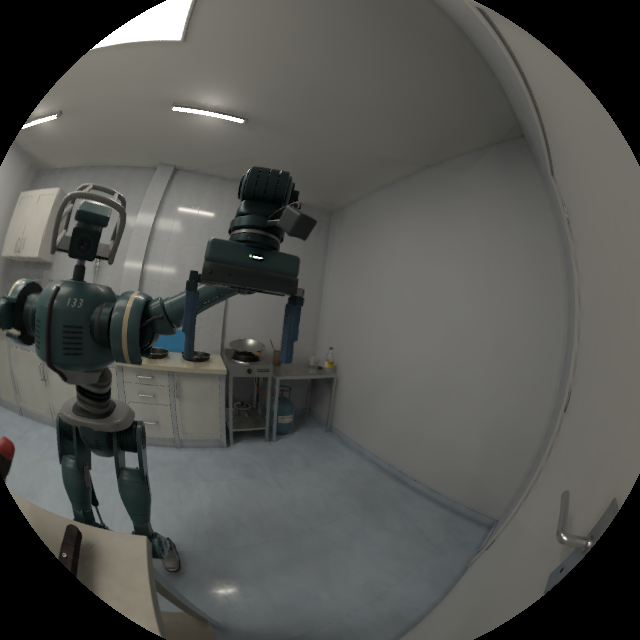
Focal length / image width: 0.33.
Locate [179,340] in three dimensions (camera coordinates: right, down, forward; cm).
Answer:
(-135.6, 19.8, 175.3)

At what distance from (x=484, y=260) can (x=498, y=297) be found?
0.849 feet

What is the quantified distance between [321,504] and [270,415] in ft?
3.599

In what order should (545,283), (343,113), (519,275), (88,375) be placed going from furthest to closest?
(343,113)
(519,275)
(545,283)
(88,375)

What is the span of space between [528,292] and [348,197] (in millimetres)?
2067

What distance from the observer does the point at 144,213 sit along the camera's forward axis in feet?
4.601

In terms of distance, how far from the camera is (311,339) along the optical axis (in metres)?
2.624

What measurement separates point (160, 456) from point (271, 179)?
1997 mm

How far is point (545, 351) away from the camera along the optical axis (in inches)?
26.82

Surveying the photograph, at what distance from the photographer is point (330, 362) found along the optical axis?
2.181 metres

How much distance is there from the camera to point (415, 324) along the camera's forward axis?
4.925ft

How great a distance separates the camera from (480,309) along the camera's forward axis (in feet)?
3.514

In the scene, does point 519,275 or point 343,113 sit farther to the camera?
point 343,113

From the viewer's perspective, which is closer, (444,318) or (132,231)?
(444,318)

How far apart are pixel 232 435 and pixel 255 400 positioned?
1.932 feet

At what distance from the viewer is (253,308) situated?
222.3 centimetres

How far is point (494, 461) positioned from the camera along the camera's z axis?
2.584 ft

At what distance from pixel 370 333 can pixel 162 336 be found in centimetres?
198.1

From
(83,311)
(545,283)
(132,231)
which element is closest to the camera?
(83,311)

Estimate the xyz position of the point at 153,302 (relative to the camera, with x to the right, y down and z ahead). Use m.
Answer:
(-0.377, -0.040, 0.381)

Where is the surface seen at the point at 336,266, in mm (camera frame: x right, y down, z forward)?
(194, -631, 2465)

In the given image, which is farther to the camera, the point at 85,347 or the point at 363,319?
the point at 363,319

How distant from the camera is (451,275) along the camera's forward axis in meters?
1.263
